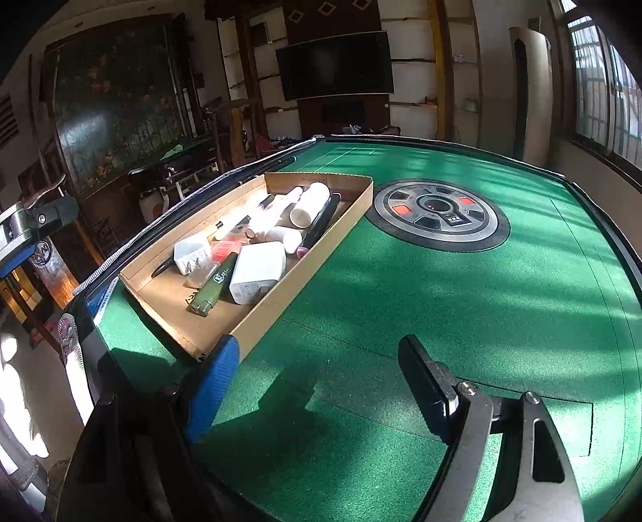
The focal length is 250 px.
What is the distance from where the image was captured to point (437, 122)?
1856mm

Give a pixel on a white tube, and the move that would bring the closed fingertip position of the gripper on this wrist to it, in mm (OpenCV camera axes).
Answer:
(311, 203), offset (-11, -121, 175)

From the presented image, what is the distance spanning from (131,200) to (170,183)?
141.0 centimetres

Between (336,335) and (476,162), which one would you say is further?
(476,162)

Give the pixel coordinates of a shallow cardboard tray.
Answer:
(305, 277)

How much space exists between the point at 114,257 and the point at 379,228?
426mm

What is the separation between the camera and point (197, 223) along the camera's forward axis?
1.058 ft

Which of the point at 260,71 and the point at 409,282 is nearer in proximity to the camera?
the point at 409,282

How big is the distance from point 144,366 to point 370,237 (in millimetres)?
279

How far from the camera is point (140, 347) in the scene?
0.191 m

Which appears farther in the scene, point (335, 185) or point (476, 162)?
point (476, 162)

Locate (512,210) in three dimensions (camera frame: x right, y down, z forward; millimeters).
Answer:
(322, -99, 308)

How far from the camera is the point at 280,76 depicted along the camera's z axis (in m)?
2.136

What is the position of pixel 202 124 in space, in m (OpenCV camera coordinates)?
(-1.715, -2.138, 2.858)

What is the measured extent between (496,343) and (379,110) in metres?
2.607

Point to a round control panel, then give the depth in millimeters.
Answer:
(437, 213), 314 millimeters

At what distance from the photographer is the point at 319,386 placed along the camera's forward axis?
0.156 meters

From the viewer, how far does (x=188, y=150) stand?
4.874 feet

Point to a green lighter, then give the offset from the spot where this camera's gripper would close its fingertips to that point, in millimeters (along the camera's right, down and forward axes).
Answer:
(214, 285), offset (-102, -22, 94)

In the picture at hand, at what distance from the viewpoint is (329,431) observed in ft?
0.426

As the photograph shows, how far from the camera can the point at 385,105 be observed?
2.017 metres
